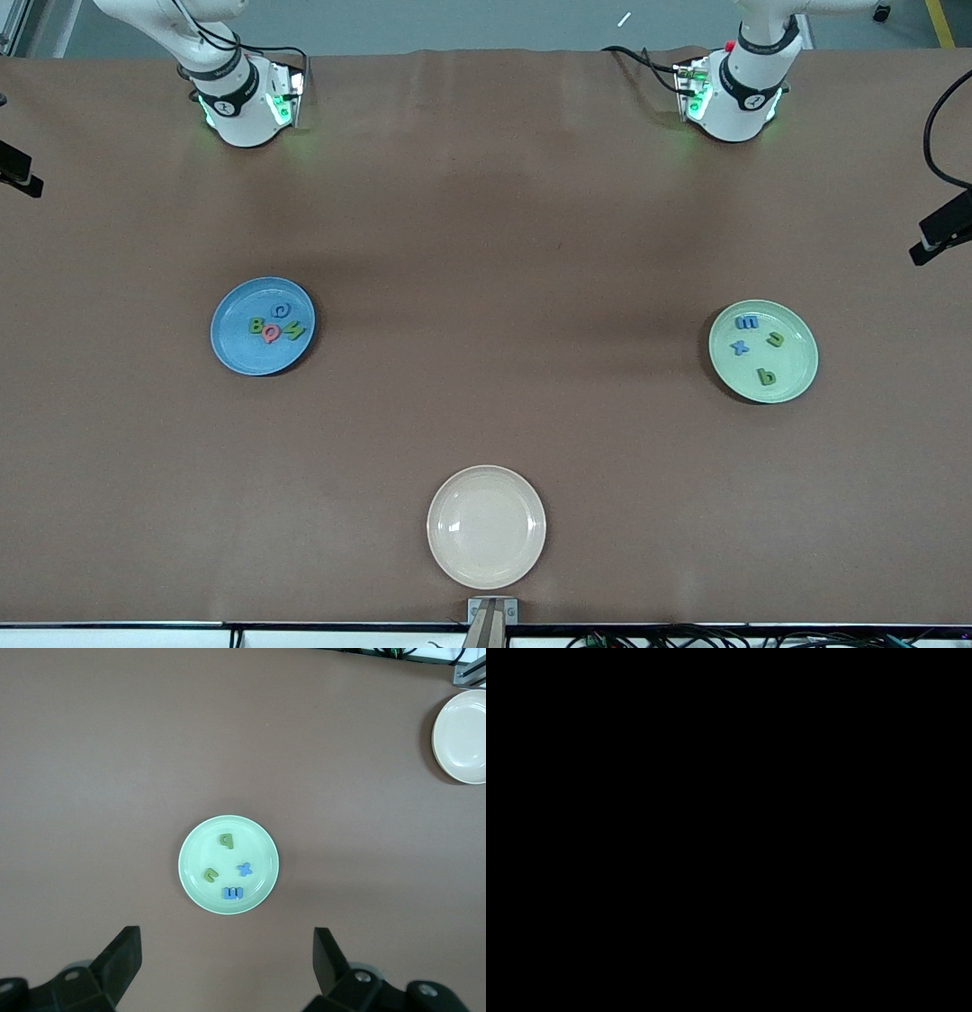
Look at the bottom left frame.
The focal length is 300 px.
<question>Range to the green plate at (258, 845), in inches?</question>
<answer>Close to 24.0 inches.</answer>
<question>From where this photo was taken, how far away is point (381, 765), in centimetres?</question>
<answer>About 63.3 centimetres.</answer>
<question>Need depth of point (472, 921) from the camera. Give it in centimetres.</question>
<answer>67.2 centimetres, roughly.</answer>
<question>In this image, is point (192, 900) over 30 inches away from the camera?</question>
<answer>No</answer>
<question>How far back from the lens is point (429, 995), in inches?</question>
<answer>Roughly 3.7 inches from the viewpoint.</answer>
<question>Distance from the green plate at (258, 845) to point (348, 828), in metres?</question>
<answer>I get 0.198 metres.</answer>
